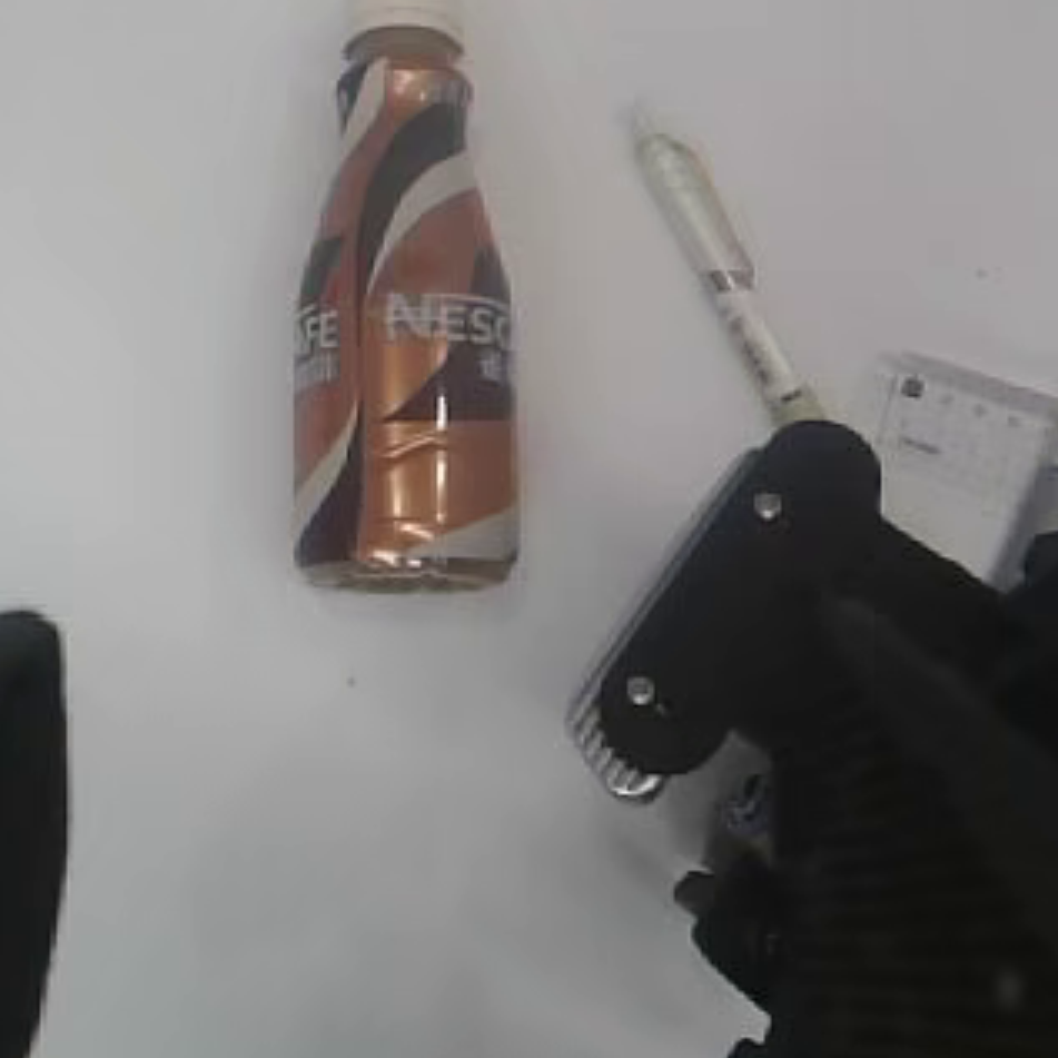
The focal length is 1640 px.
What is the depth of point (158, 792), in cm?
42.9
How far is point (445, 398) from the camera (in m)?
0.401
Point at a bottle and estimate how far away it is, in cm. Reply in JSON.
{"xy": [405, 305], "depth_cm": 40.7}
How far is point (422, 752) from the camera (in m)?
0.438
